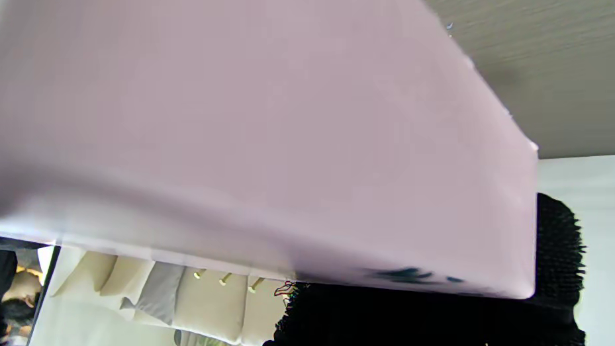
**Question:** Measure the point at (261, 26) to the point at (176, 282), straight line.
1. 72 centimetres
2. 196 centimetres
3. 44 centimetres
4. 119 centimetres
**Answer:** 1. 72 centimetres

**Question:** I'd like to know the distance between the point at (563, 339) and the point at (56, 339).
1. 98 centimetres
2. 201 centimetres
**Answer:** 1. 98 centimetres

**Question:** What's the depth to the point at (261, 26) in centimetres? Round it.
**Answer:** 5 centimetres

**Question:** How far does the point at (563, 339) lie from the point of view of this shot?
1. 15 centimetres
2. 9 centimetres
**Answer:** 2. 9 centimetres

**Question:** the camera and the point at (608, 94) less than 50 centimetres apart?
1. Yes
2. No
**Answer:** 1. Yes

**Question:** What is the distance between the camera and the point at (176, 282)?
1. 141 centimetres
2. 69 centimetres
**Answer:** 2. 69 centimetres

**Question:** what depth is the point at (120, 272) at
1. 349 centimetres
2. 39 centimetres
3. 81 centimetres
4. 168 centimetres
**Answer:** 3. 81 centimetres

